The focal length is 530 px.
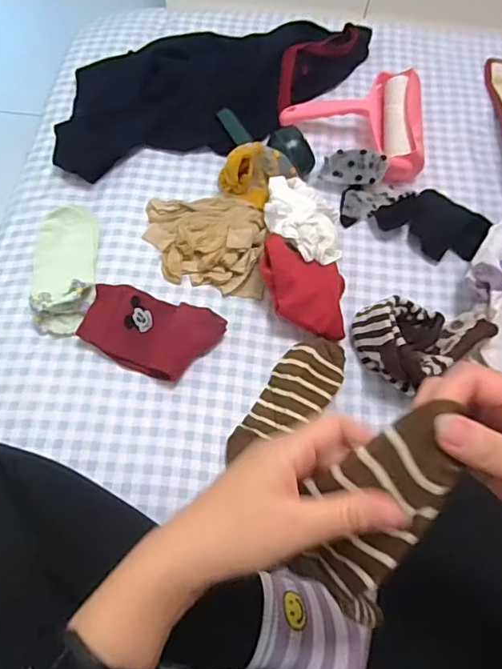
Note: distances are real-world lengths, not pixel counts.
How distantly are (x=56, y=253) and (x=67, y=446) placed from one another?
9.20 inches

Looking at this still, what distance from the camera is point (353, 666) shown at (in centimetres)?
45.4

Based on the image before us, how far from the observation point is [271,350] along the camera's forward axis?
0.603 meters

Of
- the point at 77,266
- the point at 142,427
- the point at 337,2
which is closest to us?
the point at 142,427

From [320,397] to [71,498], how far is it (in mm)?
264

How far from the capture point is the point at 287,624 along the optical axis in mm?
461

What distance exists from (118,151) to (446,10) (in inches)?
54.01

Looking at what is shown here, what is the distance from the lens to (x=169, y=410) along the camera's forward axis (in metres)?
0.558

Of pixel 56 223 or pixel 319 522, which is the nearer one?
pixel 319 522

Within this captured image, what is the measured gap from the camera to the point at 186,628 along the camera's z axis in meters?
0.487

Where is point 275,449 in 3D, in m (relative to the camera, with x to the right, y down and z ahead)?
(0.013, 0.062, 0.290)

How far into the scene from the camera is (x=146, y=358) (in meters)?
0.581

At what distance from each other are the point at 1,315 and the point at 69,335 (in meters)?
0.088

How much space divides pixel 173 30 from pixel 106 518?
2.505ft

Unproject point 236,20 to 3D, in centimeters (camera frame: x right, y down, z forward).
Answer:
(-2.4, -52.7, 86.4)

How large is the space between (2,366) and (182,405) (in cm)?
20.3

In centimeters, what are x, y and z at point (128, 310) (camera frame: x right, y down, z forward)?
(-13.7, -2.7, 58.3)

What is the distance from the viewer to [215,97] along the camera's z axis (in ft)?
2.469

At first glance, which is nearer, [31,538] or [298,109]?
[31,538]

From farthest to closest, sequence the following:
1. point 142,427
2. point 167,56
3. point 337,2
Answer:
point 337,2 > point 167,56 > point 142,427

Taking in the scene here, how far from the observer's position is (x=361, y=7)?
1.504 m

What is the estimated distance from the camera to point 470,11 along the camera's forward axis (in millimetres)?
1573

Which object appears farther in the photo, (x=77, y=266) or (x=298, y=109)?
(x=298, y=109)
